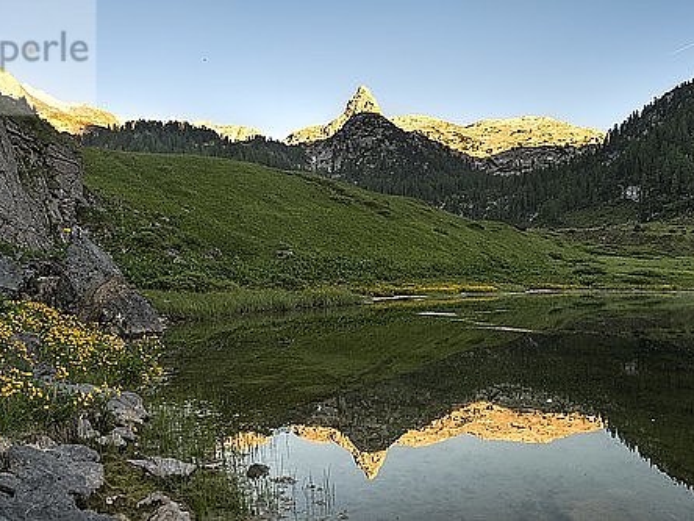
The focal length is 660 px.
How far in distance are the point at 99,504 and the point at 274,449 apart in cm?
633

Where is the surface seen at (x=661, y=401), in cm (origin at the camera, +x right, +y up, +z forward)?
(1076, -481, 2268)

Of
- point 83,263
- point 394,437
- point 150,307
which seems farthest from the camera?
point 150,307

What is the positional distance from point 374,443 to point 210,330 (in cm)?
2718

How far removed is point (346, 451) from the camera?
16536 millimetres

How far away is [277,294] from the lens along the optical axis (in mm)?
62845

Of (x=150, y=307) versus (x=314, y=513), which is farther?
(x=150, y=307)

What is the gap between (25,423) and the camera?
41.2 feet

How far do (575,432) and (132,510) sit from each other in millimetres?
13141

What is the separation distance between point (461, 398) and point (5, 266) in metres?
19.9

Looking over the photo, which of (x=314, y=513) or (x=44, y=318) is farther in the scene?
(x=44, y=318)

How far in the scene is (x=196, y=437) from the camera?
16250 mm

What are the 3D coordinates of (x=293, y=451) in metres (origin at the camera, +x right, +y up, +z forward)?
(-1.36, -4.80, 16.45)

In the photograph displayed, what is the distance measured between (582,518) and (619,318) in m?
46.6

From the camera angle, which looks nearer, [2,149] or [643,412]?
[643,412]

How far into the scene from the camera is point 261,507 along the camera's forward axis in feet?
40.6

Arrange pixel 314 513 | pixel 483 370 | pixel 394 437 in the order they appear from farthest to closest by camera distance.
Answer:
1. pixel 483 370
2. pixel 394 437
3. pixel 314 513

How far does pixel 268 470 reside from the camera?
14.7 meters

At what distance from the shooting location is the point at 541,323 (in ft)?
166

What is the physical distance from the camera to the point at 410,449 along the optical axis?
16782 mm

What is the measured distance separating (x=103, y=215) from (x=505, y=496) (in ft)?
230

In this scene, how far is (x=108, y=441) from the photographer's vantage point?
14.1 m

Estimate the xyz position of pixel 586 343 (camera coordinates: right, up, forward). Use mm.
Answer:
(14054, -4861, 38790)
